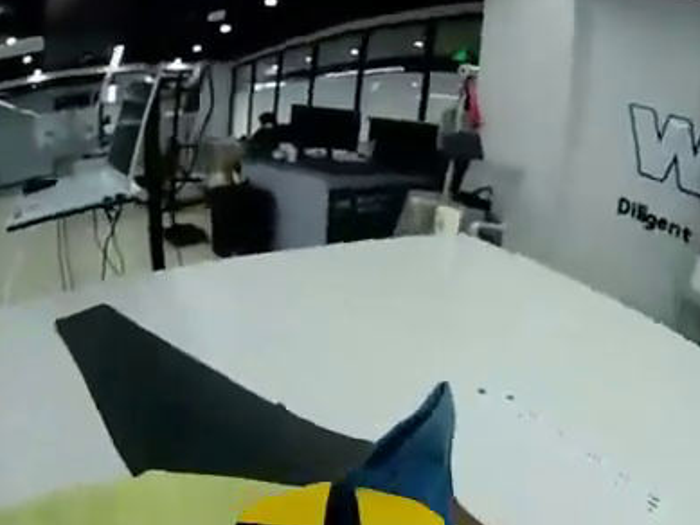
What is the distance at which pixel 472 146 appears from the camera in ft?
7.887

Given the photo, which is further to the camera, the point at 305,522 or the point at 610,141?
the point at 610,141

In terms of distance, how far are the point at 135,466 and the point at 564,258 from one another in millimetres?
2642

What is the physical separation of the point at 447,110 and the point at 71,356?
2654 millimetres

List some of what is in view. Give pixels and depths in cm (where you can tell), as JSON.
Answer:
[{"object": "blue cloth", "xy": [423, 430]}, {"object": "black sleeve", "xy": [171, 394], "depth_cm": 31.5}]

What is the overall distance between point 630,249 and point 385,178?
1.657m

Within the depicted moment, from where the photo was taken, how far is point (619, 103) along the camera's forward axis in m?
1.845

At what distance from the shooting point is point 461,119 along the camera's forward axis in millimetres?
2395

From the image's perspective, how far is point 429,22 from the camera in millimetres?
3410

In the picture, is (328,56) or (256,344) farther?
(328,56)

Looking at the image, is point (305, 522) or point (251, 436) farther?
point (251, 436)

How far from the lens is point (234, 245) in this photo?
272.5 centimetres

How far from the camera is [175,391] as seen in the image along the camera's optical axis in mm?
321

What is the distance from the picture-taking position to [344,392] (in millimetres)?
355

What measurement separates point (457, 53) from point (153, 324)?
3777 mm

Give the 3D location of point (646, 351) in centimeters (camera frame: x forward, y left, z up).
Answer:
(51.4, -53.3, -13.6)

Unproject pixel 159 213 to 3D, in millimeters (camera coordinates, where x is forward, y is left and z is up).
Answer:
(802, 438, 126)

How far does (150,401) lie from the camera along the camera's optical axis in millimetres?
300
